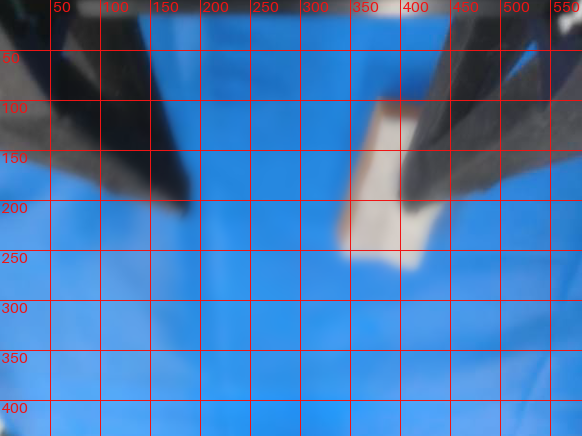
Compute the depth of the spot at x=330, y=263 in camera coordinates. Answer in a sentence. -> It's 0.445 m away.
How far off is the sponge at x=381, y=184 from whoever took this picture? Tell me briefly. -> Close to 0.369 m.
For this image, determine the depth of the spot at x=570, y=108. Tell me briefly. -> Approximately 0.092 m.
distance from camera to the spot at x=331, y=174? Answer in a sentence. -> I'd estimate 0.401 m.
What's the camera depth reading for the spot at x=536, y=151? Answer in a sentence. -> It's roughly 0.109 m from the lens.
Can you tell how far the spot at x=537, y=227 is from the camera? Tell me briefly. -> Around 0.413 m.
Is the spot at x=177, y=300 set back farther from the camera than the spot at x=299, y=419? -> no
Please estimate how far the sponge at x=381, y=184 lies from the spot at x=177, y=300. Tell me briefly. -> 0.198 m
